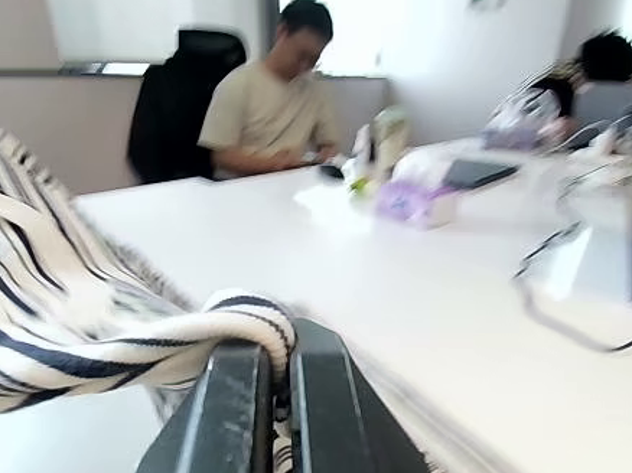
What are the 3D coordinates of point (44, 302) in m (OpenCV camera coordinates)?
(-0.089, 0.021, 0.137)

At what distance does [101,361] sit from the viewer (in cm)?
8.6

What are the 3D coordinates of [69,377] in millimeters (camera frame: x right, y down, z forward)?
(-54, 30, 89)

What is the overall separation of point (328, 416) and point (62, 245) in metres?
0.136

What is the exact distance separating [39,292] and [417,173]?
82.3 cm

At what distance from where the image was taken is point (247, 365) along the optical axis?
0.072 metres

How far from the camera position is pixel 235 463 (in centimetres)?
5.4

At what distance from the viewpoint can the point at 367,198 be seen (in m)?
1.053

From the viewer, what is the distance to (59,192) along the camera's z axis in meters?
0.168

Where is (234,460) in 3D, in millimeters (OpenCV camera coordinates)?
(-11, 30, 55)

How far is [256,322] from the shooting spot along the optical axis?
0.264ft

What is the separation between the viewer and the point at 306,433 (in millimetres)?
59

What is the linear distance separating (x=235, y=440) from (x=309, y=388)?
0.049 feet

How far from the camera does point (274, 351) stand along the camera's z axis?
7.8 centimetres

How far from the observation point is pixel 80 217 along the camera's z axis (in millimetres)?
169
